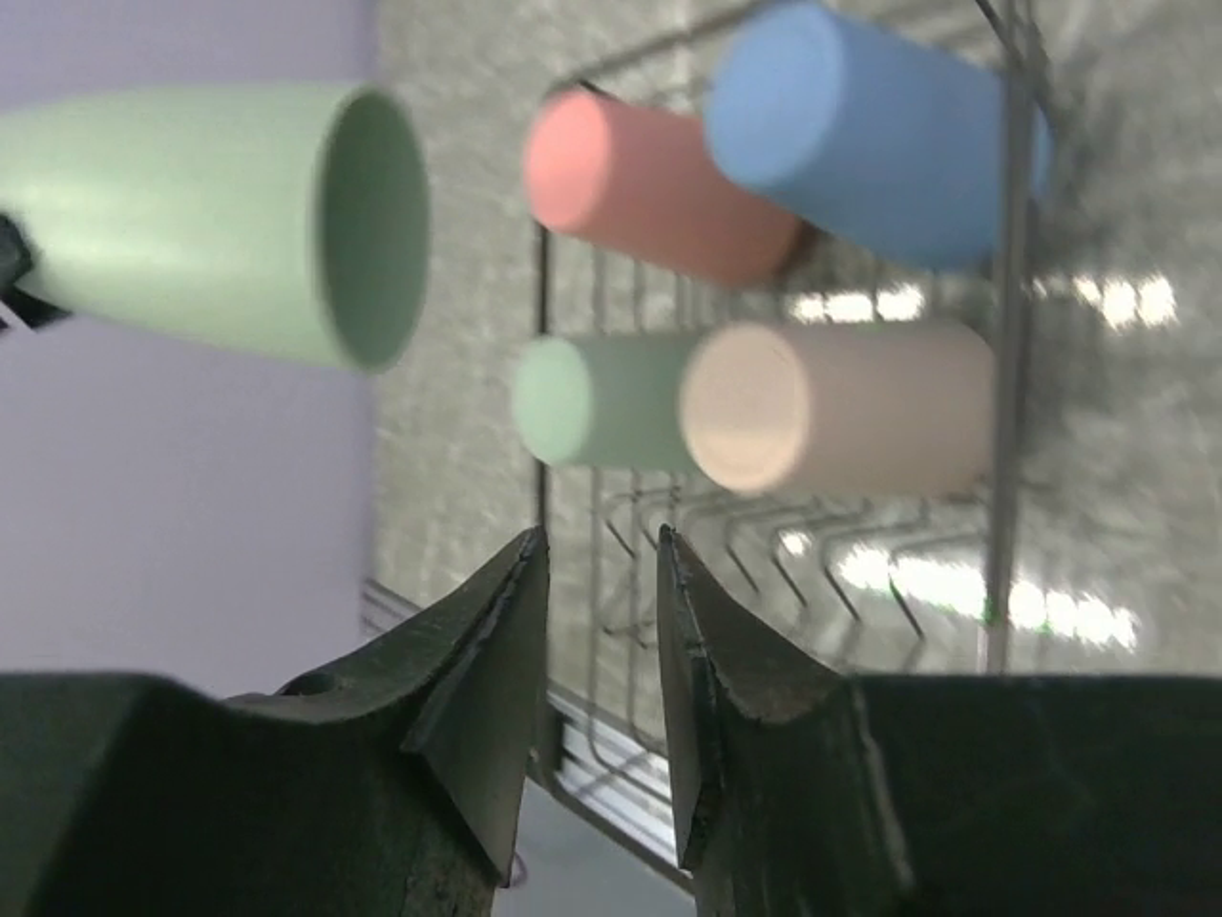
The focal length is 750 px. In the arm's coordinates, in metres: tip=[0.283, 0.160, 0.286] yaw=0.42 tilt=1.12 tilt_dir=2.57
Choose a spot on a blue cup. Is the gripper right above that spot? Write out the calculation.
Blue cup: at (863, 128)
Going straight down, the gripper lands at: (1089, 486)
Gap right in the picture ≈ -0.021 m
Gap up in the picture ≈ 0.122 m
Picture right, in the arm's axes = (cos(yaw), sin(yaw)) = (cos(0.42), sin(0.42)) = (0.913, 0.408)
Picture up, in the arm's axes = (-sin(yaw), cos(yaw)) = (-0.408, 0.913)
Move = gap right × picture right + gap up × picture up = -0.021 × (0.913, 0.408) + 0.122 × (-0.408, 0.913) = (-0.069, 0.103) m
Goal = tip + move = (0.283, 0.160) + (-0.069, 0.103) = (0.214, 0.263) m
Length of the move = √((-0.069)² + 0.103²) = 0.124 m
Lined up (within 0.02 m)? 0.124 ≥ 0.02, so no
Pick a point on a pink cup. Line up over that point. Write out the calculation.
Pink cup: at (621, 176)
Going straight down, the gripper lands at: (1089, 486)
Gap right in the picture ≈ -0.134 m
Gap up in the picture ≈ 0.134 m
Picture right, in the arm's axes = (cos(yaw), sin(yaw)) = (cos(0.42), sin(0.42)) = (0.913, 0.408)
Picture up, in the arm's axes = (-sin(yaw), cos(yaw)) = (-0.408, 0.913)
Move = gap right × picture right + gap up × picture up = -0.134 × (0.913, 0.408) + 0.134 × (-0.408, 0.913) = (-0.177, 0.068) m
Goal = tip + move = (0.283, 0.160) + (-0.177, 0.068) = (0.106, 0.228) m
Length of the move = √((-0.177)² + 0.068²) = 0.190 m
Lined up before the move (within 0.02 m)? 0.190 ≥ 0.02, so no
